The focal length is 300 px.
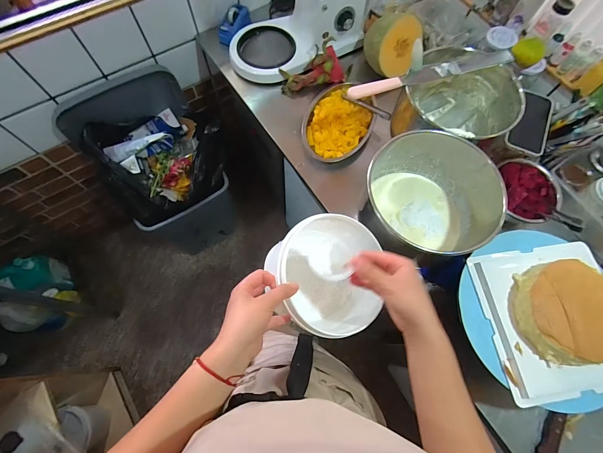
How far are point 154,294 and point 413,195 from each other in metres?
1.254

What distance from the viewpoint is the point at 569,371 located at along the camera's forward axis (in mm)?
476

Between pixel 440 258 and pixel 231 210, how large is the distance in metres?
1.051

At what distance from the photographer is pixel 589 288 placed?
479mm

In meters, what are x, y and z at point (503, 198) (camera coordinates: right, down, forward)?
(0.335, -0.046, 0.505)

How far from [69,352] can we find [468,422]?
1.559m

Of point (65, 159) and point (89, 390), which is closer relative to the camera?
point (65, 159)

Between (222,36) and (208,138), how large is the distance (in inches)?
11.87

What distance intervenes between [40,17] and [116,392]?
1.267 metres

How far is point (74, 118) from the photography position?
89.3 cm

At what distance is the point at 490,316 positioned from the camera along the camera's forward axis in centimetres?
51.6

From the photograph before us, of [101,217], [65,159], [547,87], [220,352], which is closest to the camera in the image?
[220,352]

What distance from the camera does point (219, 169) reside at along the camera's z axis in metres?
1.073

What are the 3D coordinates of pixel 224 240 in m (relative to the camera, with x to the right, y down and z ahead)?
(-0.386, 0.072, 1.521)

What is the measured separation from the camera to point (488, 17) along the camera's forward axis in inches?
30.80

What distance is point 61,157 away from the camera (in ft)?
3.338

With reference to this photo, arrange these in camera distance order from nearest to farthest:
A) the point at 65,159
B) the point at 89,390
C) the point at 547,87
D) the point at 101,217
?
the point at 547,87, the point at 65,159, the point at 89,390, the point at 101,217

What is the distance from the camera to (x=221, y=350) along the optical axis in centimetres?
35.3

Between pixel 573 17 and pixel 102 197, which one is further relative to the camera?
pixel 102 197

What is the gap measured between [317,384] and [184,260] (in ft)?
3.968

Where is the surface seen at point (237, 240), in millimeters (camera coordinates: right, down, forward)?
(-303, 65, 1457)

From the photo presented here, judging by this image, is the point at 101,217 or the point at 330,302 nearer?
the point at 330,302

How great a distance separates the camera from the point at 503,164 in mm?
699
